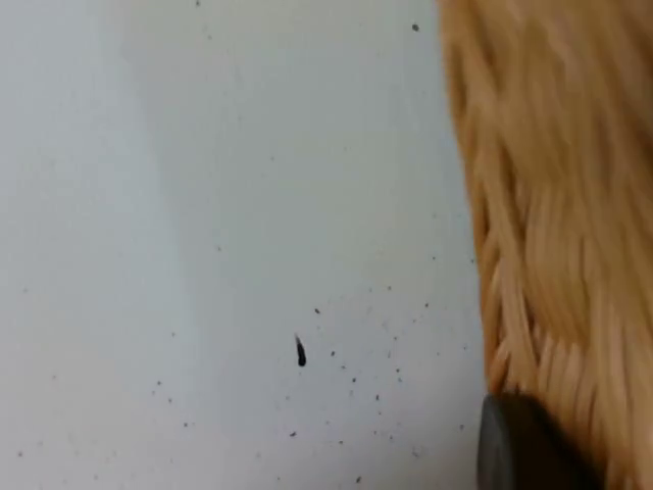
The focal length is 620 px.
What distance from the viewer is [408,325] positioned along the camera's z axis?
0.134 metres

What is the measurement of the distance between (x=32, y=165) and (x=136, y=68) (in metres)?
0.025

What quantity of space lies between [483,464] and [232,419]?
0.159 feet

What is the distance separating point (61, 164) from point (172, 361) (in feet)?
0.133

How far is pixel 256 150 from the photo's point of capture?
123mm

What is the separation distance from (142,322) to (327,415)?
41mm

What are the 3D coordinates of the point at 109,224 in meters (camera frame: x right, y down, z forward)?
(-0.040, -0.006, 0.114)

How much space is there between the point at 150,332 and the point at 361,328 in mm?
42

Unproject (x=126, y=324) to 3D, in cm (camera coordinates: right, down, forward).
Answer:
(-3.7, 1.2, 11.4)

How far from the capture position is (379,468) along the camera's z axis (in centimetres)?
13.1

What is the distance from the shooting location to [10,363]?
108 millimetres

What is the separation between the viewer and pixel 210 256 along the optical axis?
12.0 cm

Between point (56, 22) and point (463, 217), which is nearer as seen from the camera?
point (56, 22)

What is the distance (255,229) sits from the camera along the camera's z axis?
0.123m

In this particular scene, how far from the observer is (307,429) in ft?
0.413

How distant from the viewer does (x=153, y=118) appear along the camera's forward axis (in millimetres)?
117

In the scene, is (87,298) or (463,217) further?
(463,217)

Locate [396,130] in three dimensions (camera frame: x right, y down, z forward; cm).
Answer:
(1.4, -2.7, 13.4)

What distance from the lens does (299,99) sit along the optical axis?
0.126m
